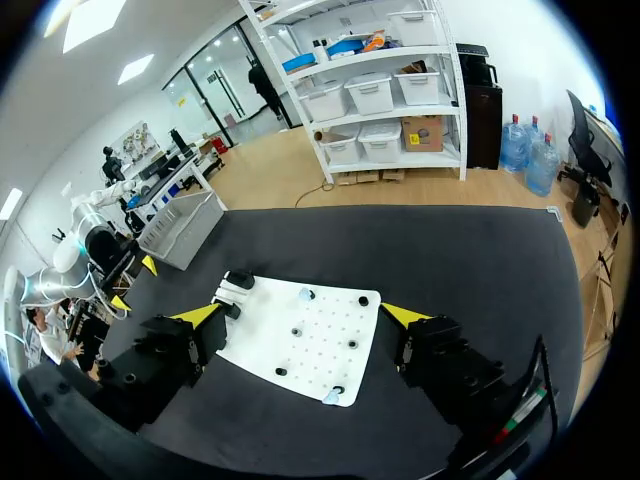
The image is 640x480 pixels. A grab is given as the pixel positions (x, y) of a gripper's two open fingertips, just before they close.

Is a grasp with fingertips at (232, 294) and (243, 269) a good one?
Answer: Yes

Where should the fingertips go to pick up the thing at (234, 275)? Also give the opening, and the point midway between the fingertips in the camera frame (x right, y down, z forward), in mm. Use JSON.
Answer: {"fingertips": [[239, 295], [247, 270]], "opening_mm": 51, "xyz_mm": [-116, 88, 363]}

